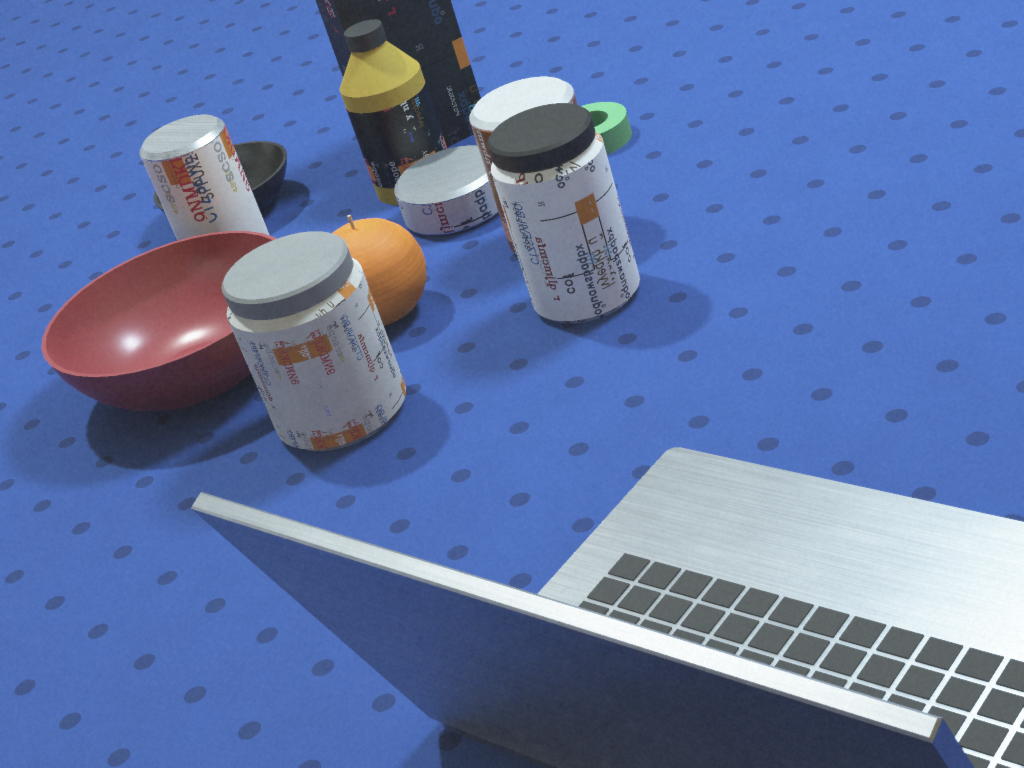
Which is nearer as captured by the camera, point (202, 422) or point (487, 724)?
point (487, 724)

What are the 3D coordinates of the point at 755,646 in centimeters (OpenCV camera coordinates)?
(11.4, 12.2, 76.9)

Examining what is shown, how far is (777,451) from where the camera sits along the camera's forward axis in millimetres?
907

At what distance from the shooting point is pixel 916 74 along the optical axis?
48.84 inches

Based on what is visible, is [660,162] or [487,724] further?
[660,162]

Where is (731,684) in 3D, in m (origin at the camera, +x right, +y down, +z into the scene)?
(0.067, 0.092, 0.505)

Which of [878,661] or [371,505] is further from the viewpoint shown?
[371,505]

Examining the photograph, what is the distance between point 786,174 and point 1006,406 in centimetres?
33.2

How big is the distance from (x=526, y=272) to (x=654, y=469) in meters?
0.22

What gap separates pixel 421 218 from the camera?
1226 mm

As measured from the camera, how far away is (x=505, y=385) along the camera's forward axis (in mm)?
1039

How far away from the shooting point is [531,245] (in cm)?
104.7

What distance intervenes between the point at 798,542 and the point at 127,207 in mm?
823

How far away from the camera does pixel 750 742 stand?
551 millimetres

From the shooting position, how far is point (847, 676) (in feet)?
2.42

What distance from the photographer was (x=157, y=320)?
3.945 ft

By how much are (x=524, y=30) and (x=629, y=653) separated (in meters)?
1.09

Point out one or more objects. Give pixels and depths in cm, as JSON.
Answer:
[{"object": "jar", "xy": [563, 212], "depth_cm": 102.5}]
